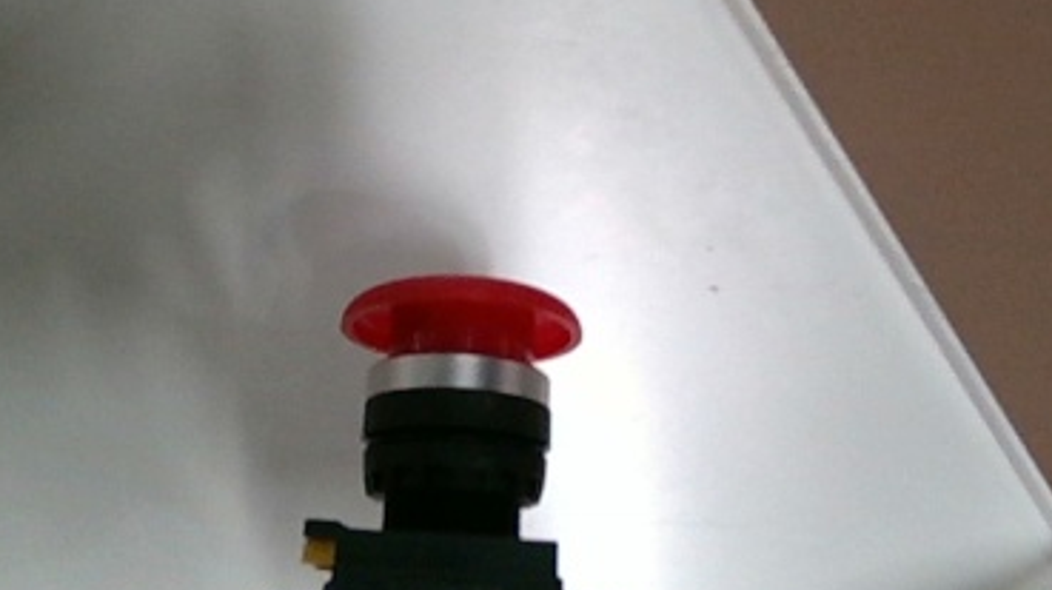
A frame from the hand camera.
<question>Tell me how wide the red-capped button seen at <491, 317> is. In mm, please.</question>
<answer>Probably around 12 millimeters.</answer>
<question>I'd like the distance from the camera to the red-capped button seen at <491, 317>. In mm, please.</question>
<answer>Maybe 167 millimeters.</answer>
